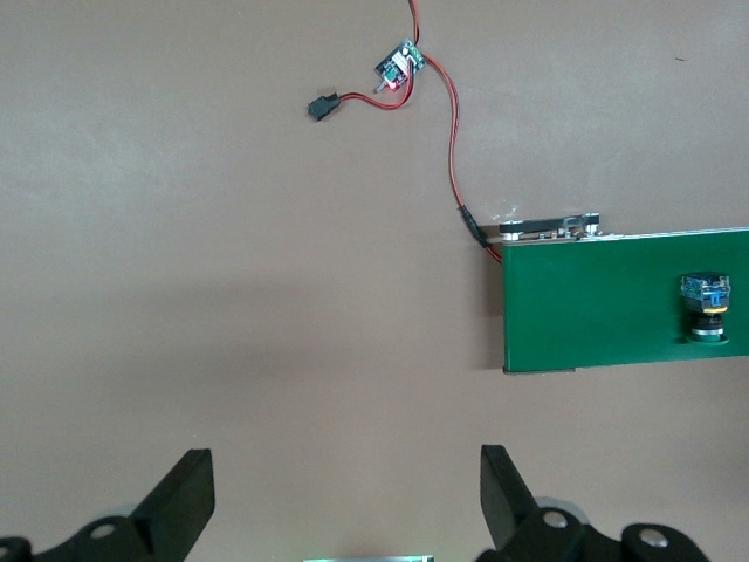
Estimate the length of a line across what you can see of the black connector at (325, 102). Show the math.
Physical size ≈ 4.0 cm
Edge pixels: (310, 115), (337, 94)
Size in the image = √((337 - 310)² + (115 - 94)²) = 34 px
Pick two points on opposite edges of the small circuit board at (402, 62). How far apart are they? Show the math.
Physical size ≈ 6.1 cm
Edge pixels: (377, 86), (418, 49)
Size in the image = √((418 - 377)² + (86 - 49)²) = 55 px
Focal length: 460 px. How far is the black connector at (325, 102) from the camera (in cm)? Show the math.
Distance = focal length · physical size / size in the image = 460 · 4.0 / 34 = 54.1 cm
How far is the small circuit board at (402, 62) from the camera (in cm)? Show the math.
Distance = focal length · physical size / size in the image = 460 · 6.1 / 55 = 51.0 cm
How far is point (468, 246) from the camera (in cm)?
57.2
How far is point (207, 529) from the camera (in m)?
0.655
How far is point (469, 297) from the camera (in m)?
0.586
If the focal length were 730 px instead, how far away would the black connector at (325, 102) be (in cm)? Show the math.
Distance = focal length · physical size / size in the image = 730 · 4.0 / 34 = 85.9 cm
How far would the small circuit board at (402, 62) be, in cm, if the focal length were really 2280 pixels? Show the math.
Distance = focal length · physical size / size in the image = 2280 · 6.1 / 55 = 252.9 cm
